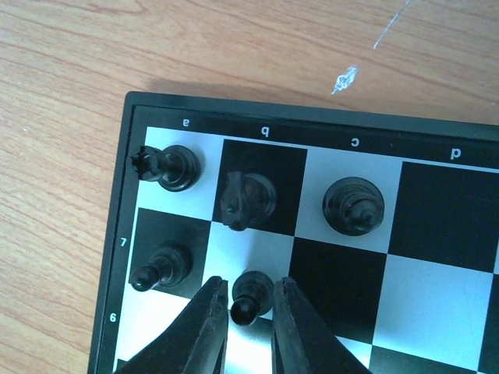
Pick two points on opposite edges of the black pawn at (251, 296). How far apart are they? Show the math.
Physical size: about 1.9 cm
Opposite edges: (250, 324), (253, 271)
Size in the image = sqrt((253 - 250)^2 + (324 - 271)^2) = 53 px
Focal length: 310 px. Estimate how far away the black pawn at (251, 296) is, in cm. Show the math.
Distance = focal length * physical size / size in the image = 310 * 1.9 / 53 = 11.1 cm
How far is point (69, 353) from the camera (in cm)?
14.9
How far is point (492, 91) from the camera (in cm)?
11.1
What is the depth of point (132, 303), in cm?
12.3
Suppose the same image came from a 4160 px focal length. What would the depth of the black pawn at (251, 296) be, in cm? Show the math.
Distance = focal length * physical size / size in the image = 4160 * 1.9 / 53 = 149.1 cm
